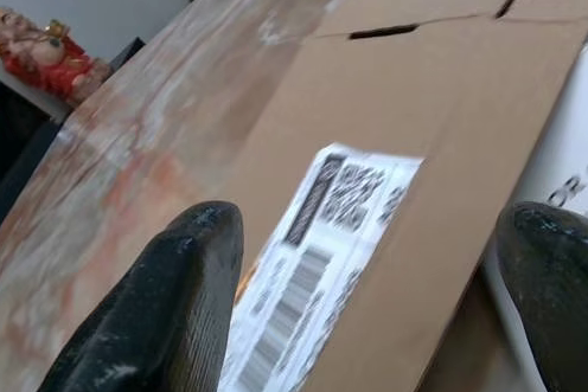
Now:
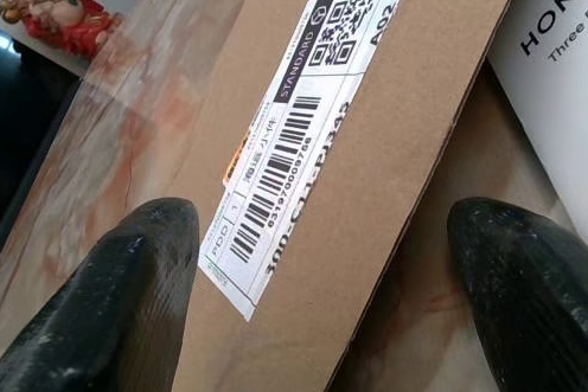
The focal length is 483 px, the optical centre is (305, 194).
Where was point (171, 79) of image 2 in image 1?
[163, 161]
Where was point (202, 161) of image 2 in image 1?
hidden
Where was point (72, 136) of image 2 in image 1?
[47, 191]
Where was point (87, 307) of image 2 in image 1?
on the gripper
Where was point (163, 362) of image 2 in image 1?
on the gripper
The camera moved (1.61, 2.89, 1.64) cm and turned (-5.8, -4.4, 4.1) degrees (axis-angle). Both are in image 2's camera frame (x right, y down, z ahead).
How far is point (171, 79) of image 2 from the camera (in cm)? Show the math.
In image 1: (163, 161)
Lens distortion: small
With the camera's turn undone = (163, 161) rotated by (5.8, 4.4, -4.1) degrees = (197, 121)
Disparity in y = 121 - 79 = 42 px
Pixels from centre = 121 - 194 = -73 px
Depth = (focal length * move down - pixels from centre * move ahead) / disparity = (483 * 2.89 - (-73) * 1.64) / 42 = (1395.87 - (-119.72)) / 42 = 1515.59 / 42 = 36.1 cm
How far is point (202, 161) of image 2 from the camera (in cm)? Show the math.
In image 1: hidden, so can't triangulate
Depth: about 19.5 cm
